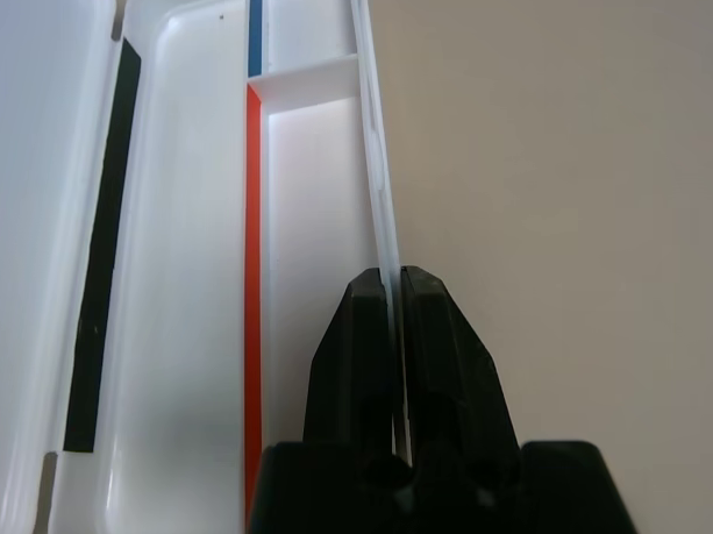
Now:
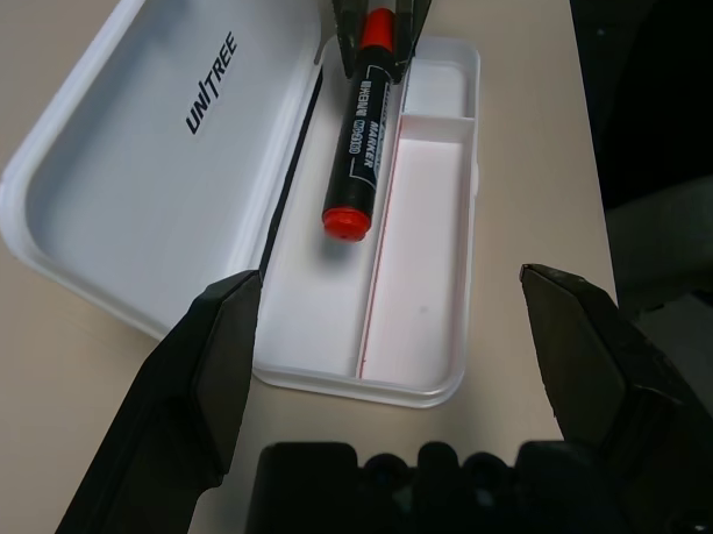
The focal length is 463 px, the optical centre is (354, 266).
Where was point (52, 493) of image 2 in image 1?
out of view
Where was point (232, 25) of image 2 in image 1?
out of view
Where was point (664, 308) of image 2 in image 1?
out of view
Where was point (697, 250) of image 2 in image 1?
out of view
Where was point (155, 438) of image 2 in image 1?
on the gripper
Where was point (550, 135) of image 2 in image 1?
out of view
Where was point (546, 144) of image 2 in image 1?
out of view
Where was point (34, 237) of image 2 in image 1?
out of view
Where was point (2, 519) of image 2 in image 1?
out of view
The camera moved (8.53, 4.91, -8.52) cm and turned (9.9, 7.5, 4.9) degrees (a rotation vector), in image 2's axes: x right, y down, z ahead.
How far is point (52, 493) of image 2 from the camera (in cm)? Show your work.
Same point in image 1: out of view, so can't triangulate
Depth ≈ 14.9 cm
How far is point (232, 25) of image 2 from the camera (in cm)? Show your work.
Same point in image 1: out of view, so can't triangulate
Depth ≈ 18.6 cm
